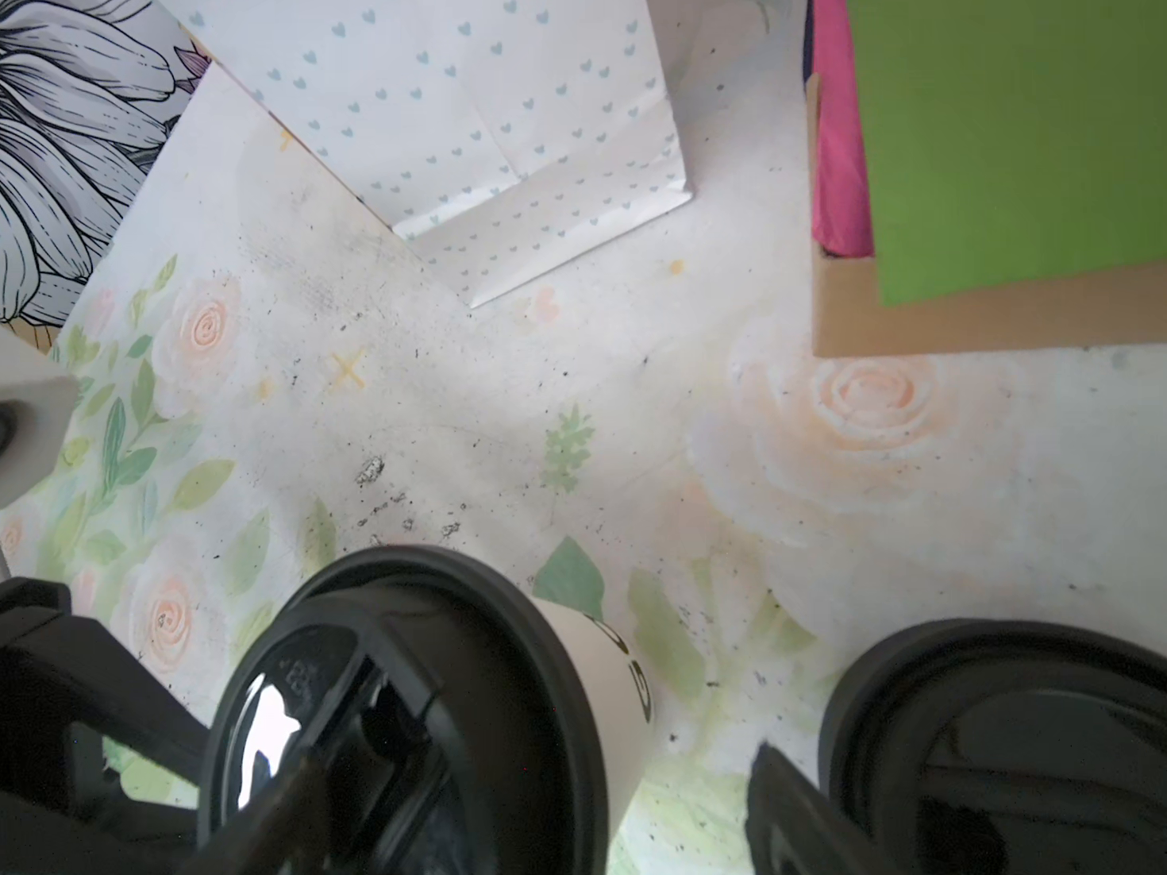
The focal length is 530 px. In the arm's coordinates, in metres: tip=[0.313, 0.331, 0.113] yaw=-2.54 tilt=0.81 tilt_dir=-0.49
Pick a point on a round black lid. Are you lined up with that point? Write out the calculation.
Round black lid: at (1048, 770)
Where the gripper would land, going straight down: (665, 691)
Gap right in the image ≈ 0.088 m
Gap up in the image ≈ -0.004 m
Image right, in the arm's axes = (cos(yaw), sin(yaw)) = (cos(-2.54), sin(-2.54)) = (-0.824, -0.566)
Image up, in the arm's axes = (-sin(yaw), cos(yaw)) = (0.566, -0.824)
Move = gap right × image right + gap up × image up = 0.088 × (-0.824, -0.566) + (-0.004) × (0.566, -0.824) = (-0.075, -0.047) m
Target = tip + move = (0.313, 0.331) + (-0.075, -0.047) = (0.238, 0.284) m
Distance to move = √((-0.075)² + (-0.047)²) = 0.089 m
Lined up (within 0.02 m)? 0.089 ≥ 0.02, so no
